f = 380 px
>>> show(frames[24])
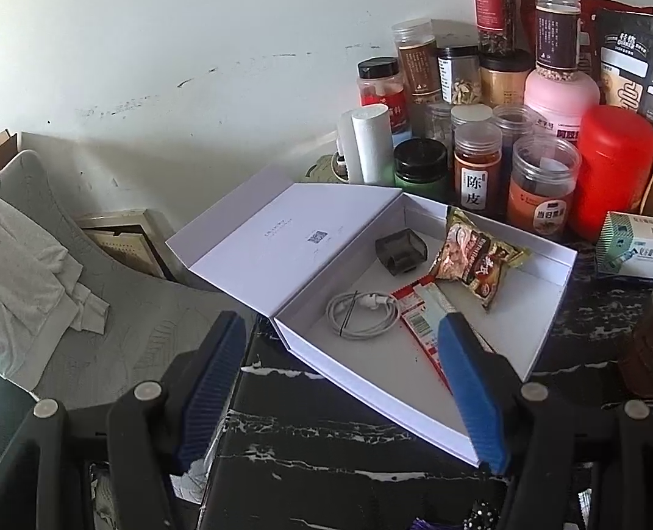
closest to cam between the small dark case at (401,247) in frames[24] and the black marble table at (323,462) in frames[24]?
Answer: The black marble table.
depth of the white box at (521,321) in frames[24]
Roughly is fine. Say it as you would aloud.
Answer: Thirty-six centimetres.
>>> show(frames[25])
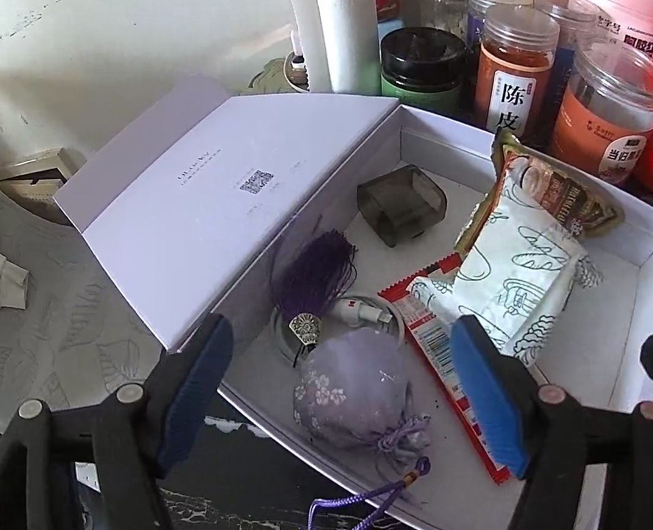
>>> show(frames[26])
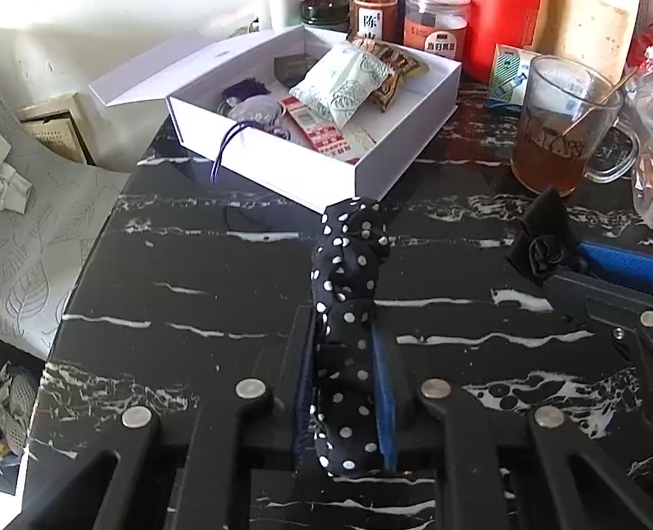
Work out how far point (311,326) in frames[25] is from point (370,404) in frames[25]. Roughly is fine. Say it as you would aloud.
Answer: Six centimetres.
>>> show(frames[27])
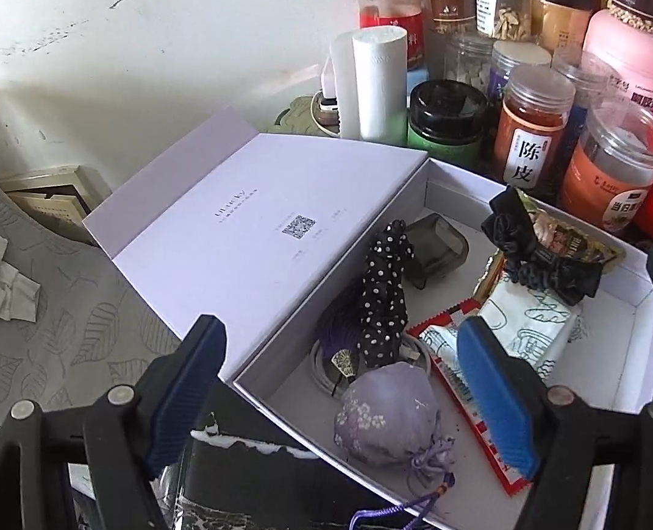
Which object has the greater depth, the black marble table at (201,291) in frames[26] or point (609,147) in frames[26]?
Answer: Point (609,147) in frames[26].
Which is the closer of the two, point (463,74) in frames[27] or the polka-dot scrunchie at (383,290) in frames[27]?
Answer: The polka-dot scrunchie at (383,290) in frames[27].
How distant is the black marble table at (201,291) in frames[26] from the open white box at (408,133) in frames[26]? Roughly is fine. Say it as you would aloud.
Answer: Twenty-two centimetres.
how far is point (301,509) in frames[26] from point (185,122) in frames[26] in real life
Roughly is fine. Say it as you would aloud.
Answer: Thirty-six centimetres.
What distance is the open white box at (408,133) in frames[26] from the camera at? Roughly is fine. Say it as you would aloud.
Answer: Thirty-one centimetres.
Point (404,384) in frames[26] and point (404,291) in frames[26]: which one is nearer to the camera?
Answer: Point (404,384) in frames[26].
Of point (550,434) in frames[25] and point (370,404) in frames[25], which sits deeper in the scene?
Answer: Point (370,404) in frames[25].
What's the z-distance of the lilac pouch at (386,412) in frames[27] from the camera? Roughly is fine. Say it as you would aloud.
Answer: Twenty centimetres.
